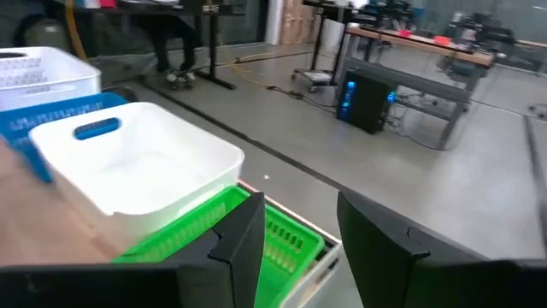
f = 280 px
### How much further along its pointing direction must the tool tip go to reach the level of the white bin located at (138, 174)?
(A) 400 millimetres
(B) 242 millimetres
B

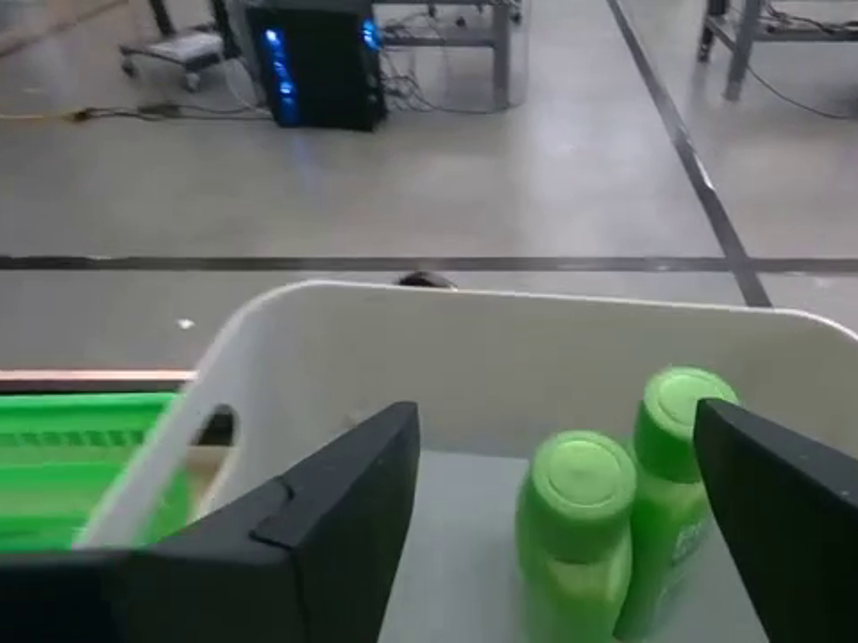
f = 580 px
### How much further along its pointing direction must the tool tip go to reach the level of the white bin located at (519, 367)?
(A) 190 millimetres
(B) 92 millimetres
B

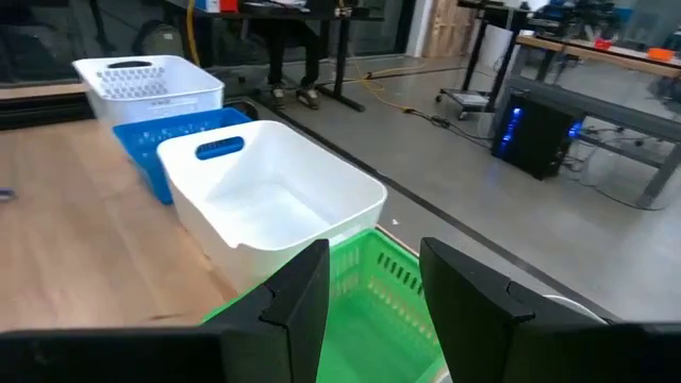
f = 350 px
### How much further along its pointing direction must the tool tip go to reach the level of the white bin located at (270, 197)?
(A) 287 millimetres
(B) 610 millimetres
A

